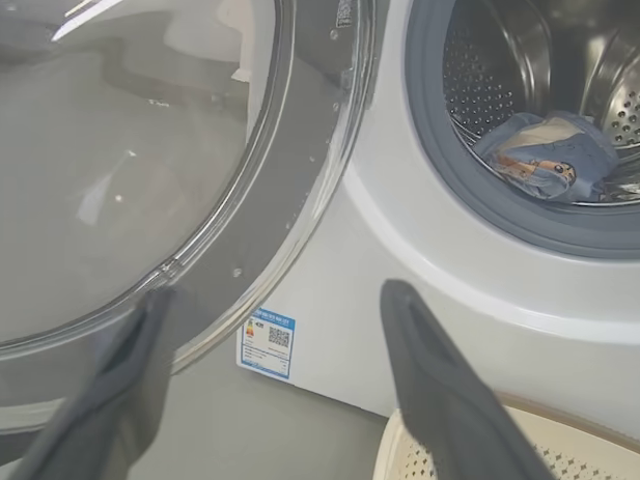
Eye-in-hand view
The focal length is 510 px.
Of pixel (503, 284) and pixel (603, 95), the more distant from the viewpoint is pixel (603, 95).
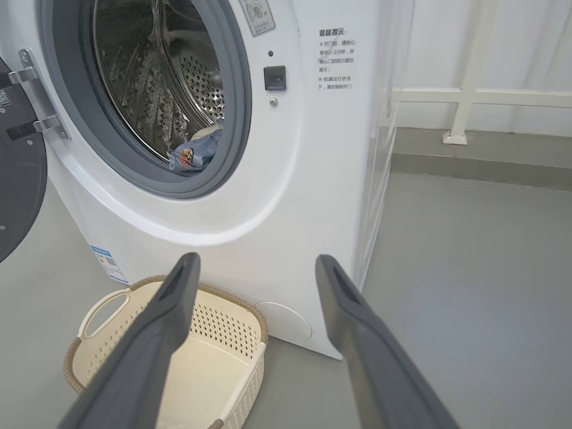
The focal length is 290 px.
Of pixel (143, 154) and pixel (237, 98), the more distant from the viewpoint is pixel (143, 154).
